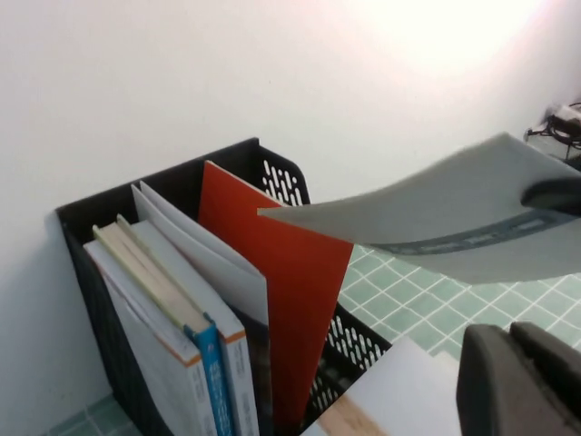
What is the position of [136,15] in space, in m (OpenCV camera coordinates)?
(-0.142, -0.190, 0.509)

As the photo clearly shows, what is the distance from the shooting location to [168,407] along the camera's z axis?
509 mm

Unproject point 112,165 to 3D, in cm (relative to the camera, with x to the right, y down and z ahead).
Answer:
(-18.2, -5.8, 56.2)

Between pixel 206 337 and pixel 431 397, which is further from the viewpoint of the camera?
pixel 431 397

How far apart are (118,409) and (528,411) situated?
68.9cm

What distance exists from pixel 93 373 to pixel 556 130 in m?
1.064

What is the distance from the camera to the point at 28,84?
0.473m

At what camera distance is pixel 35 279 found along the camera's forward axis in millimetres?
561

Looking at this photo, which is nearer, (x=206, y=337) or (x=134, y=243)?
(x=206, y=337)

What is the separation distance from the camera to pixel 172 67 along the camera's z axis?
1.830 ft

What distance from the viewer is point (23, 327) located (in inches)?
22.69

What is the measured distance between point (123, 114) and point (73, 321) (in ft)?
0.785

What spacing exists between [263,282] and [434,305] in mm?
454

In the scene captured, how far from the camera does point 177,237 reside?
50.8cm

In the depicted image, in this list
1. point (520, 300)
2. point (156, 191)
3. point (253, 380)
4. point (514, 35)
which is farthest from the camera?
point (514, 35)

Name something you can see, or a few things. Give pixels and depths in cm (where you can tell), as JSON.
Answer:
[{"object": "holder", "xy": [281, 177], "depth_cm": 66.3}, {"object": "pale tilted sheet", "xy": [454, 218]}]

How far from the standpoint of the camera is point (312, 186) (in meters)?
0.800

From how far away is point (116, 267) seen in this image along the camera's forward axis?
0.494 m
